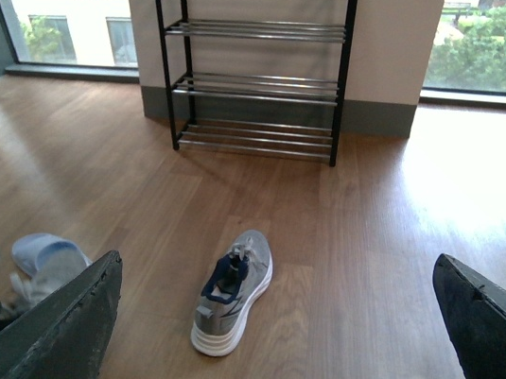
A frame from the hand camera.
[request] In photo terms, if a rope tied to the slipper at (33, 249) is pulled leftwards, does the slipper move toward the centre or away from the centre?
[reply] away from the centre
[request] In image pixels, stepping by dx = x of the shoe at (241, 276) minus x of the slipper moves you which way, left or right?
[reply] right
